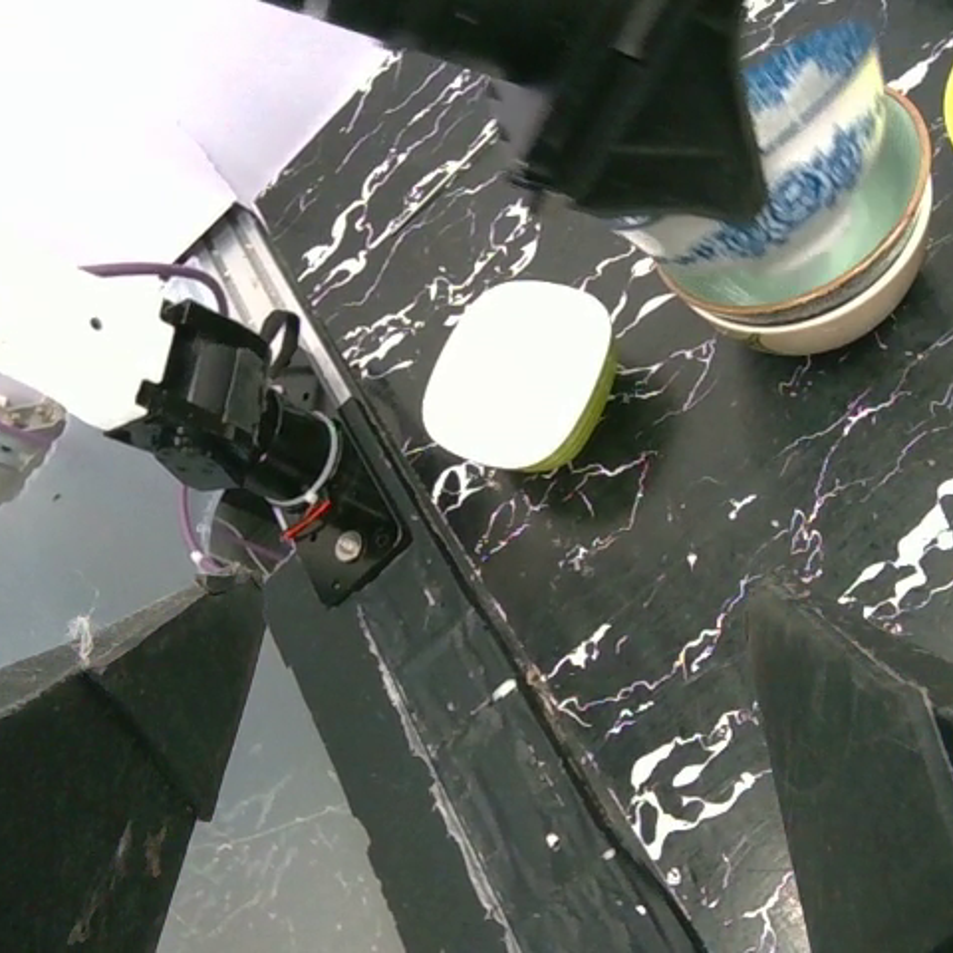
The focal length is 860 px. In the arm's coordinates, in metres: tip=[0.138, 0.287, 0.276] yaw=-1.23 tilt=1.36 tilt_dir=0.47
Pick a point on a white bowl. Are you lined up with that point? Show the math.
White bowl: at (824, 332)
Where the gripper would land if lowered straight down: (838, 766)
Gap right in the picture ≈ 0.033 m
Gap up in the picture ≈ 0.168 m
Picture right, in the arm's axes = (cos(yaw), sin(yaw)) = (cos(-1.23), sin(-1.23)) = (0.334, -0.942)
Picture up, in the arm's axes = (-sin(yaw), cos(yaw)) = (0.942, 0.334)
Move = gap right × picture right + gap up × picture up = 0.033 × (0.334, -0.942) + 0.168 × (0.942, 0.334) = (0.169, 0.025) m
Goal = tip + move = (0.138, 0.287) + (0.169, 0.025) = (0.307, 0.312) m
Length of the move = √(0.169² + 0.025²) = 0.171 m
Lined up (within 0.02 m)? 0.171 ≥ 0.02, so no
